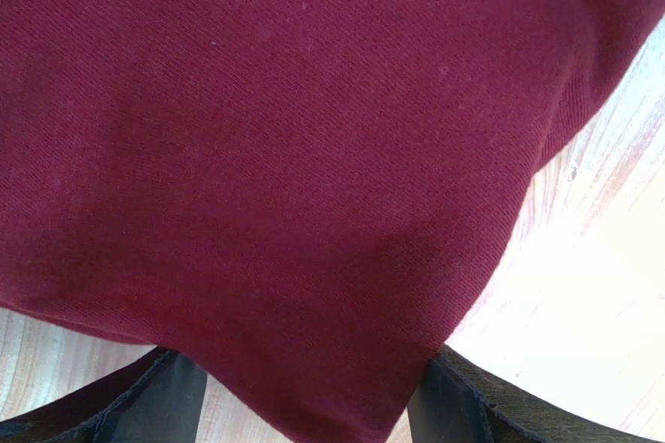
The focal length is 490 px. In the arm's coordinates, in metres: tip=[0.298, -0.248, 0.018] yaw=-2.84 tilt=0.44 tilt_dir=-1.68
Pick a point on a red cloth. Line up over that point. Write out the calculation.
Red cloth: at (208, 178)
Spot straight below the gripper: (305, 339)
Gap right in the picture: about -0.025 m
Gap up in the picture: about 0.056 m
Picture right, in the arm's axes = (cos(yaw), sin(yaw)) = (cos(-2.84), sin(-2.84)) = (-0.955, -0.297)
Picture up, in the arm's axes = (-sin(yaw), cos(yaw)) = (0.297, -0.955)
Move = gap right * picture right + gap up * picture up = -0.025 * (-0.955, -0.297) + 0.056 * (0.297, -0.955) = (0.041, -0.046) m
Goal = tip + move = (0.298, -0.248) + (0.041, -0.046) = (0.339, -0.294) m
Distance to move = sqrt(0.041^2 + (-0.046)^2) = 0.062 m
Lined up to begin with (within 0.02 m)? 0.062 >= 0.02, so no
